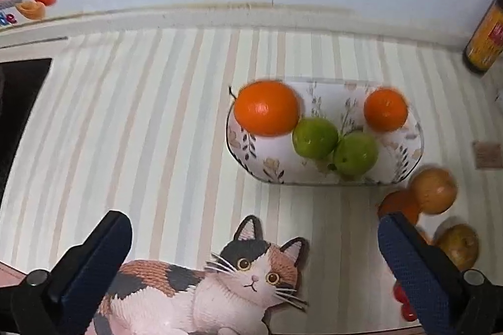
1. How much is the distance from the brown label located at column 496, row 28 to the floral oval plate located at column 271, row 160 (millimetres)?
442 mm
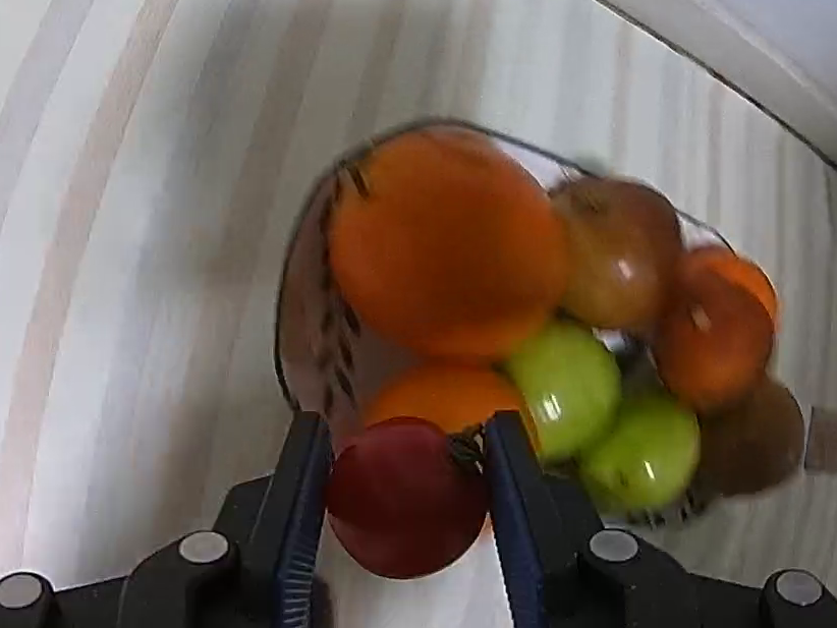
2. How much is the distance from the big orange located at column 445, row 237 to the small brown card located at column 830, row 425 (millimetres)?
401 mm
